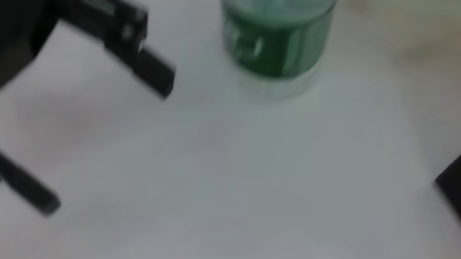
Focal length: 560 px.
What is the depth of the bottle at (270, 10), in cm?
27.0
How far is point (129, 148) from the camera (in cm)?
32.6
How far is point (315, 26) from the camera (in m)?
0.270
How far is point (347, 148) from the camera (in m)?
0.331
